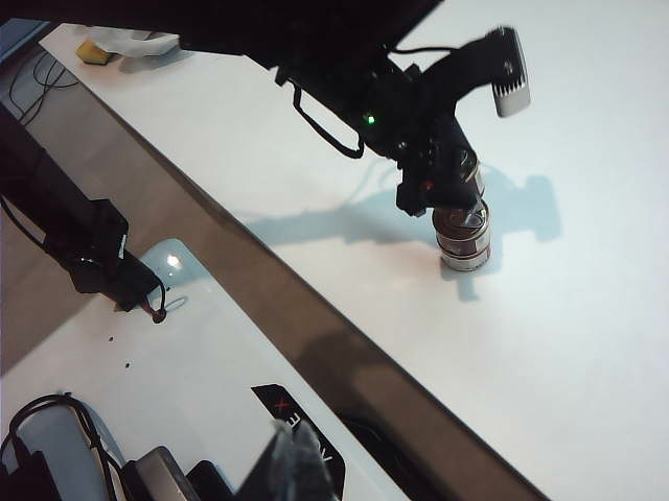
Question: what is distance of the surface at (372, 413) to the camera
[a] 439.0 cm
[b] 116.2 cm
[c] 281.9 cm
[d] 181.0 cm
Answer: b

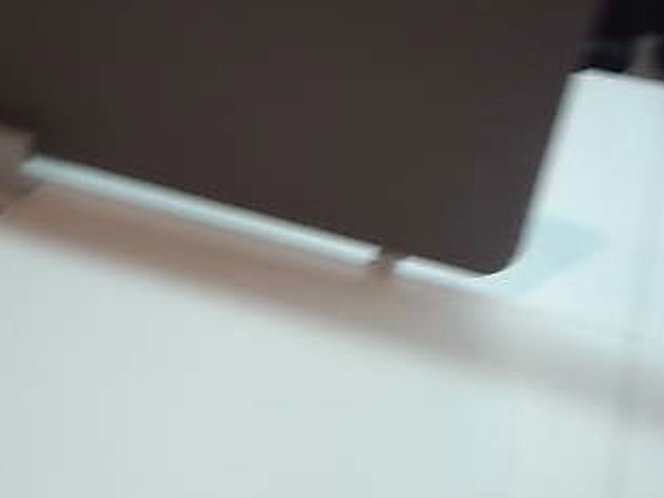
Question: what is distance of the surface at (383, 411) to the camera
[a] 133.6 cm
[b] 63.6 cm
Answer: b

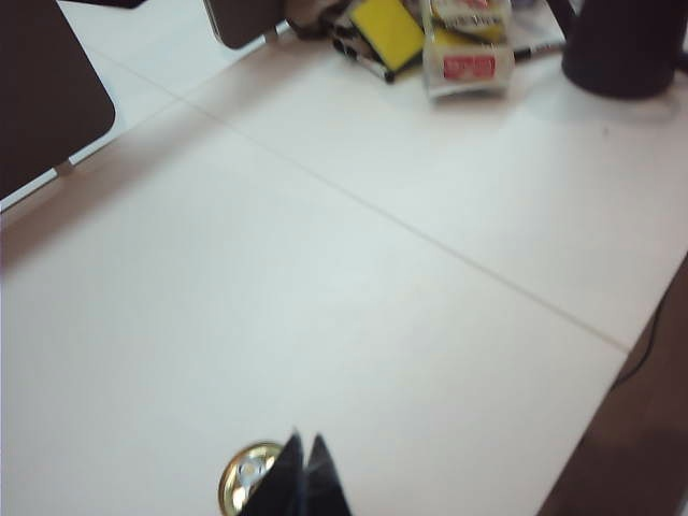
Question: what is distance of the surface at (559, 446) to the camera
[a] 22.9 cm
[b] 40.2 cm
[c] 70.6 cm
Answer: b

